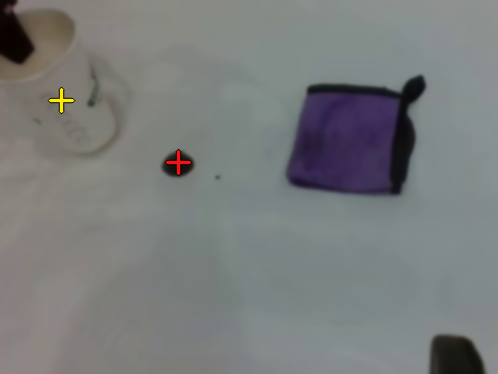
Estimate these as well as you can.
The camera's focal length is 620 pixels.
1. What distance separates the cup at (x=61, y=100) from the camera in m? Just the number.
0.538
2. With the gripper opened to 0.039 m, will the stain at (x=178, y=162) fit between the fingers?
yes
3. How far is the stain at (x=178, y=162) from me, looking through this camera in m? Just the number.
0.605
